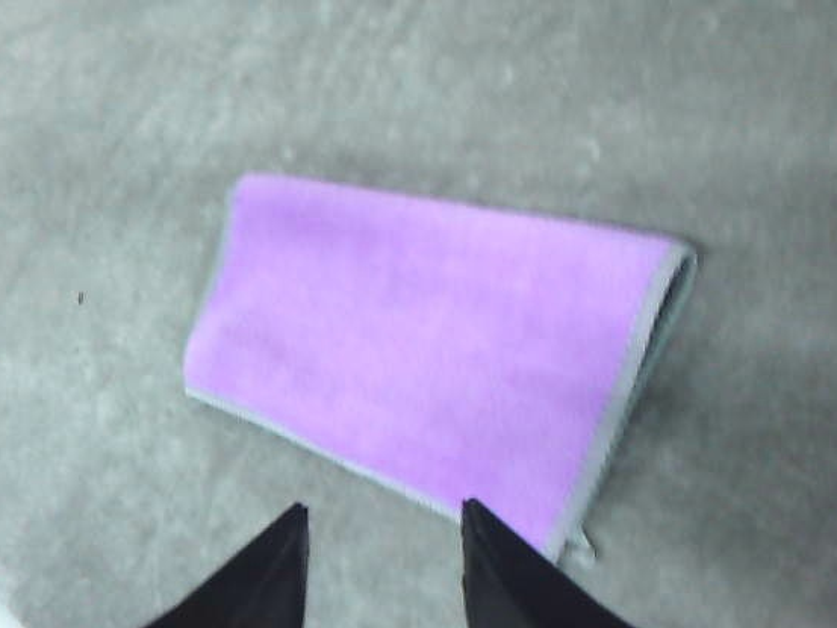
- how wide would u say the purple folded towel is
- 0.118 metres
